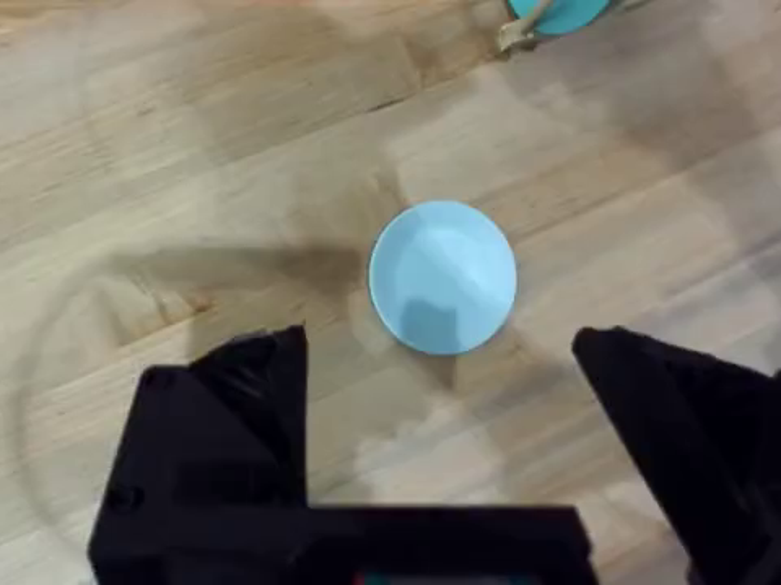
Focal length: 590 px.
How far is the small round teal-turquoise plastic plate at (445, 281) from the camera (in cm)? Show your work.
Physical span ≈ 11.3 cm
Edges: (443, 202), (443, 353)
Span in pixels = 353 - 202 = 151 px
Depth = focal length * physical span / span in pixels = 590 * 11.3 / 151 = 44.2 cm
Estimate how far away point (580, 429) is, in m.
0.461
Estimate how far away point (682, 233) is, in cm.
48.0
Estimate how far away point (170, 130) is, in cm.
42.1
